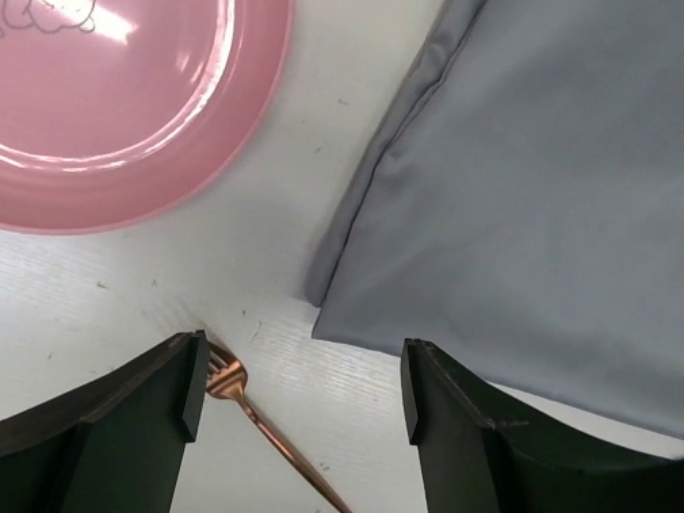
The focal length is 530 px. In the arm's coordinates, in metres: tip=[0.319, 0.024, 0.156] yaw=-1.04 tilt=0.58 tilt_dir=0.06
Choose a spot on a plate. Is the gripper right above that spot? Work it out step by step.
Plate: pixel (71, 95)
Going straight down, the gripper lands at: (235, 224)
Offset right in the image ≈ -0.069 m
Offset up in the image ≈ 0.064 m
Image right, in the arm's axes = (cos(yaw), sin(yaw)) = (cos(-1.04), sin(-1.04)) = (0.506, -0.862)
Image up, in the arm's axes = (-sin(yaw), cos(yaw)) = (0.862, 0.506)
Move = offset right * image right + offset up * image up = -0.069 * (0.506, -0.862) + 0.064 * (0.862, 0.506) = (0.020, 0.092) m
New position = tip + move = (0.319, 0.024) + (0.020, 0.092) = (0.339, 0.116) m
Distance to move = sqrt(0.020^2 + 0.092^2) = 0.094 m
Lined up (within 0.02 m)? 0.094 >= 0.02, so no
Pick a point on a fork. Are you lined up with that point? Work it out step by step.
Fork: pixel (228, 372)
Going straight down, the gripper lands at: (235, 224)
Offset right in the image ≈ -0.010 m
Offset up in the image ≈ -0.087 m
Image right, in the arm's axes = (cos(yaw), sin(yaw)) = (cos(-1.04), sin(-1.04)) = (0.506, -0.862)
Image up, in the arm's axes = (-sin(yaw), cos(yaw)) = (0.862, 0.506)
Move = offset right * image right + offset up * image up = -0.010 * (0.506, -0.862) + (-0.087) * (0.862, 0.506) = (-0.080, -0.035) m
New position = tip + move = (0.319, 0.024) + (-0.080, -0.035) = (0.239, -0.011) m
Distance to move = sqrt((-0.080)^2 + (-0.035)^2) = 0.087 m
Lined up (within 0.02 m)? 0.087 >= 0.02, so no
